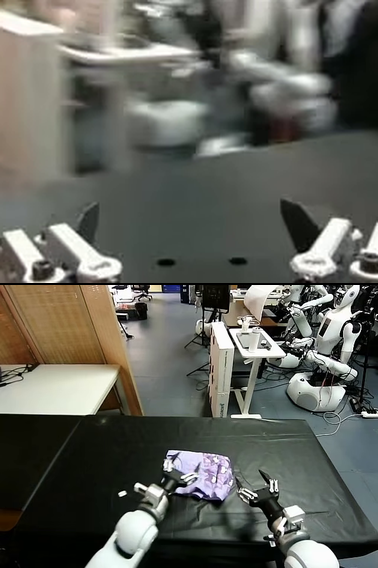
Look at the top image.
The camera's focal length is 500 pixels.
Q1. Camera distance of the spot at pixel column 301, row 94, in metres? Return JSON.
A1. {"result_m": 1.90}

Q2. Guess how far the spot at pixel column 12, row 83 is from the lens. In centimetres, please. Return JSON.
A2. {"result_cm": 124}

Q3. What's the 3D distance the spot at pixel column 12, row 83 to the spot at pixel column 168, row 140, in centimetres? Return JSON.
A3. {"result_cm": 175}

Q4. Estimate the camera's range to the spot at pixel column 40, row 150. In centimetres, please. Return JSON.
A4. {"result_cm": 125}

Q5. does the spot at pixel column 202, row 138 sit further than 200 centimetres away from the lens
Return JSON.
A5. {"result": true}

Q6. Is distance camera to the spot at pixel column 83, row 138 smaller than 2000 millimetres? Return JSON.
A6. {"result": false}

